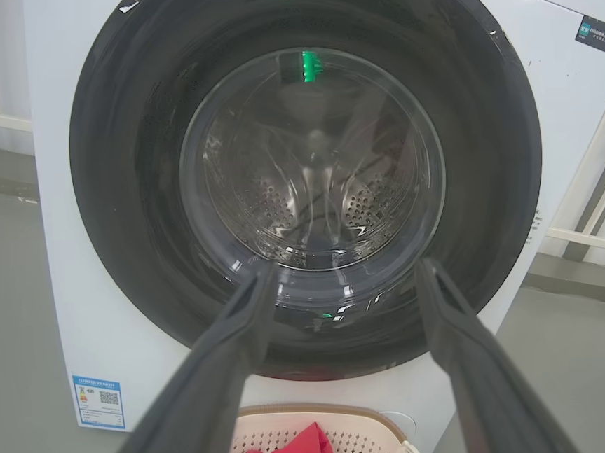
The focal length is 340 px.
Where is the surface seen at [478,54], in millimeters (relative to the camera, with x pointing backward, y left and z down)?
(-294, -160, -157)

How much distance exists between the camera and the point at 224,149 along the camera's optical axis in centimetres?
41.8

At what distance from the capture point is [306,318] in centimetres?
44.3

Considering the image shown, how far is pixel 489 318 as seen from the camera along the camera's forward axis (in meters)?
0.440

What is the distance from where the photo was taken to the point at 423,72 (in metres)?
0.321

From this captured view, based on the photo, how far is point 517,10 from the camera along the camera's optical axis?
0.313m

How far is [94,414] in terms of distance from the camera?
0.554m

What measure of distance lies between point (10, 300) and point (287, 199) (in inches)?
30.81

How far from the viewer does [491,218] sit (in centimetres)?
35.8

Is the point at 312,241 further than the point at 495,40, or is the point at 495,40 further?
the point at 312,241

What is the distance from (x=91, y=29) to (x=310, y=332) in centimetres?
39.8

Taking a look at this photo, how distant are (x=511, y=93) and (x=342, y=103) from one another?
17.1 centimetres

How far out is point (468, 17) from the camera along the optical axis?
28.1 centimetres

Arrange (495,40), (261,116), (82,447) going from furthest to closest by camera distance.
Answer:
(82,447), (261,116), (495,40)

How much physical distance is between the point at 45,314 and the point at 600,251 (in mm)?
2071

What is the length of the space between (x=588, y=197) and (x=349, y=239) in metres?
1.522

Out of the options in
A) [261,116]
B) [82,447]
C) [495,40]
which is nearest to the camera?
[495,40]

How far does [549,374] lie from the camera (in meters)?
0.850

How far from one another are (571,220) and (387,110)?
60.66 inches

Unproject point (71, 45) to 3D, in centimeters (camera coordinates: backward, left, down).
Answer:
(-35.2, 22.1, -17.5)

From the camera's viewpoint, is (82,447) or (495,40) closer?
(495,40)

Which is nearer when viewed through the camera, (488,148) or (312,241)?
(488,148)

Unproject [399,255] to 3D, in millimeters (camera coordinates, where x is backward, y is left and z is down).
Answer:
(-446, -131, 40)
